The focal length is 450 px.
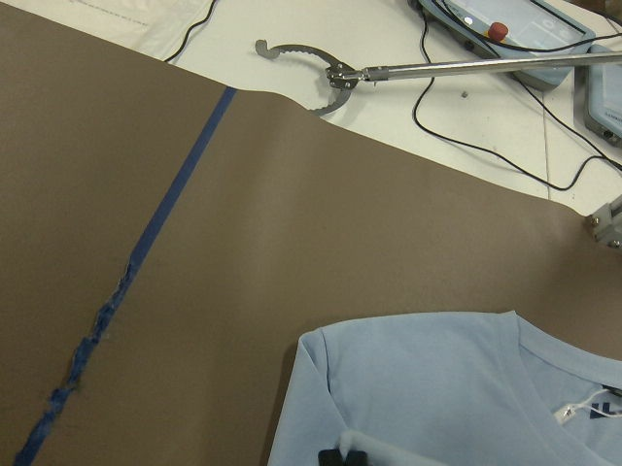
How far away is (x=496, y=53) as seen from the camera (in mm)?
698

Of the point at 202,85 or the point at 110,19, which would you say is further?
the point at 110,19

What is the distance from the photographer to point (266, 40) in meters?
0.640

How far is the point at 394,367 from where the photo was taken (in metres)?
0.318

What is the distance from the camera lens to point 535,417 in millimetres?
322

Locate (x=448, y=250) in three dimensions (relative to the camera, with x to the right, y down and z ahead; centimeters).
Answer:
(11.6, 1.3, 38.4)

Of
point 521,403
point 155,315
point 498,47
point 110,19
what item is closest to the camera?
point 155,315

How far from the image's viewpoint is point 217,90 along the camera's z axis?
0.420 metres

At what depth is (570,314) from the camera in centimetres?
37.9

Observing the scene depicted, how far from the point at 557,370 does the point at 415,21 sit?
2.014 feet

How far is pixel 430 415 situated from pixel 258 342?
127mm

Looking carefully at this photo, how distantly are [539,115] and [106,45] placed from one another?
61.0cm

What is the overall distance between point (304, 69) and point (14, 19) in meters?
0.342

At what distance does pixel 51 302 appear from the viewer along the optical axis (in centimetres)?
28.9

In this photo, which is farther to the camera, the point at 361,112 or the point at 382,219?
the point at 361,112

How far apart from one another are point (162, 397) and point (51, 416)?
2.40 inches

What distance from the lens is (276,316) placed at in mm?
318

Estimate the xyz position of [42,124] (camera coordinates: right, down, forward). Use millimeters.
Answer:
(-213, -88, 357)

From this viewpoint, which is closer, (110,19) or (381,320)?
(381,320)

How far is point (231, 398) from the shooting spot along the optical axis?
0.284 m

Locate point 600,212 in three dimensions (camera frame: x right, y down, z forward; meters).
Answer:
(0.271, -0.022, 0.424)

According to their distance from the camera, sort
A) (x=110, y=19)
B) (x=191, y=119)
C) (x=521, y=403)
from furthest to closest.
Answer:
(x=110, y=19) → (x=191, y=119) → (x=521, y=403)

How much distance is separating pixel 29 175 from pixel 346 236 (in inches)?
9.57
